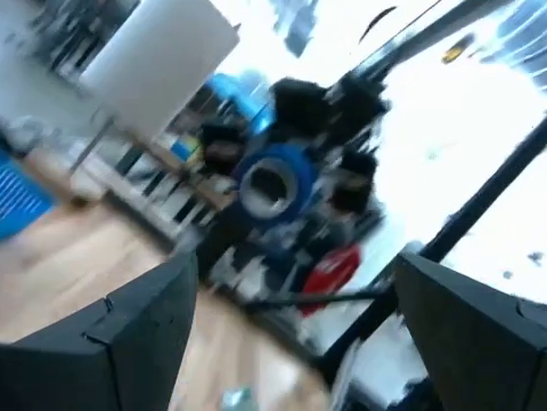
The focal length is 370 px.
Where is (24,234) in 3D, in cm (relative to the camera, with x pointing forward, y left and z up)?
(46.4, 32.2, -3.7)

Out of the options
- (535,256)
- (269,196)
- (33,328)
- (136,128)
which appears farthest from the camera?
(535,256)

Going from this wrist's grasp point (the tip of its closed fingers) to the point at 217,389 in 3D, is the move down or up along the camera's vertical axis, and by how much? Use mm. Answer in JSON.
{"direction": "down", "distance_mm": 232}

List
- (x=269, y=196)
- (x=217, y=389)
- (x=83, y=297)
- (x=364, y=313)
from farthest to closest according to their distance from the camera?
(x=364, y=313) > (x=217, y=389) > (x=83, y=297) > (x=269, y=196)

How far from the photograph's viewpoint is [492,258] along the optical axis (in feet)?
12.50

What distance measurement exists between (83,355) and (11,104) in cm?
387.4

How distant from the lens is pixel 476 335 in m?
0.07

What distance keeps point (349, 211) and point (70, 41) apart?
544.3 cm

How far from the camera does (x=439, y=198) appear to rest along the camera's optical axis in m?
4.34

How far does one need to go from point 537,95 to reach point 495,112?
6.268 ft

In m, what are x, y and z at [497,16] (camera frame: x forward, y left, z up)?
(2.110, -1.262, 1.065)

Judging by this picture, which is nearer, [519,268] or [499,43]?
[499,43]

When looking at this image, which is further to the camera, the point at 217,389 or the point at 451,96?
the point at 451,96

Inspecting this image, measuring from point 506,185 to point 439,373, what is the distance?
2.633 feet

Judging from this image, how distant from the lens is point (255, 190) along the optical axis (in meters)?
0.30

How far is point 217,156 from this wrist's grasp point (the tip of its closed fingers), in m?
0.31

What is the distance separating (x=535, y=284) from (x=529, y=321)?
4.16m

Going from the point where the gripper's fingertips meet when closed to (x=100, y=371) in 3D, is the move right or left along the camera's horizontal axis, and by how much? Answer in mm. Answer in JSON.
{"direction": "left", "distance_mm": 33}

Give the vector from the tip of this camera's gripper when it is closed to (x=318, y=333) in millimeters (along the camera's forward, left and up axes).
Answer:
(825, -106, -305)

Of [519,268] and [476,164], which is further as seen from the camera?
[476,164]

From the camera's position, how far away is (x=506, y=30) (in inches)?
82.79

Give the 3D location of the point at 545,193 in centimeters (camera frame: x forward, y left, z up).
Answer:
(355.3, -258.1, 11.4)

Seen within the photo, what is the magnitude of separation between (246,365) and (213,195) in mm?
1301

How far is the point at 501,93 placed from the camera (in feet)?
12.21

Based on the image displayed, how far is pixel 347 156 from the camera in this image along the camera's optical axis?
34.7 cm

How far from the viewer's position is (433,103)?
12.917ft

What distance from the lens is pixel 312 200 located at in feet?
0.97
